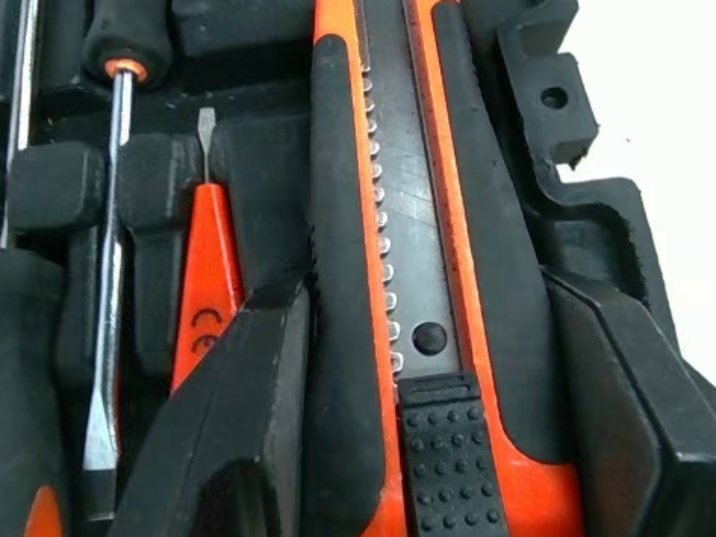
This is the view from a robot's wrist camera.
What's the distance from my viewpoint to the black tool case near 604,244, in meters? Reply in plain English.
Maybe 0.100 metres.
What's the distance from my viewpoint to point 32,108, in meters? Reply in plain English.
Maybe 0.132 metres.
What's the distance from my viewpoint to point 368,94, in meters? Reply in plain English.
Maybe 0.118 metres.
